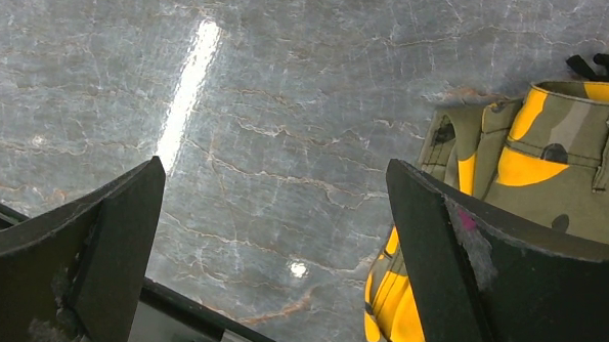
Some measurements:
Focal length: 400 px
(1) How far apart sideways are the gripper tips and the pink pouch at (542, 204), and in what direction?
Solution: no pink pouch visible
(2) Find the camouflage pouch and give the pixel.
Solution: (528, 175)
